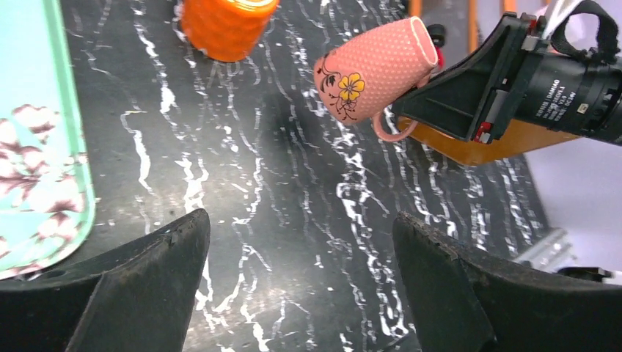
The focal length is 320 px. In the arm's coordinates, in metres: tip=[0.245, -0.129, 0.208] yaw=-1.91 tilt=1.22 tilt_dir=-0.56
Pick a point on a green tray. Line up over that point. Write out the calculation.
Green tray: pixel (46, 185)
Going straight down, the gripper lands at: (198, 244)
Error right in the picture ≈ -0.126 m
Error up in the picture ≈ 0.042 m
Picture right, in the arm's axes = (cos(yaw), sin(yaw)) = (cos(-1.91), sin(-1.91)) = (-0.333, -0.943)
Picture up, in the arm's axes = (-sin(yaw), cos(yaw)) = (0.943, -0.333)
Move = error right * picture right + error up * picture up = -0.126 * (-0.333, -0.943) + 0.042 * (0.943, -0.333) = (0.082, 0.105) m
Target = tip + move = (0.245, -0.129) + (0.082, 0.105) = (0.327, -0.024) m
Length of the move = sqrt(0.082^2 + 0.105^2) = 0.133 m
Lined up to begin with (within 0.02 m)? 0.133 >= 0.02, so no
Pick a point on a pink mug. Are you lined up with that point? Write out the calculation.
Pink mug: pixel (368, 71)
Going straight down, the gripper lands at: (198, 244)
Error right in the picture ≈ 0.106 m
Error up in the picture ≈ 0.152 m
Picture right, in the arm's axes = (cos(yaw), sin(yaw)) = (cos(-1.91), sin(-1.91)) = (-0.333, -0.943)
Picture up, in the arm's axes = (-sin(yaw), cos(yaw)) = (0.943, -0.333)
Move = error right * picture right + error up * picture up = 0.106 * (-0.333, -0.943) + 0.152 * (0.943, -0.333) = (0.108, -0.151) m
Target = tip + move = (0.245, -0.129) + (0.108, -0.151) = (0.353, -0.280) m
Length of the move = sqrt(0.108^2 + (-0.151)^2) = 0.186 m
Lined up (within 0.02 m)? 0.186 >= 0.02, so no
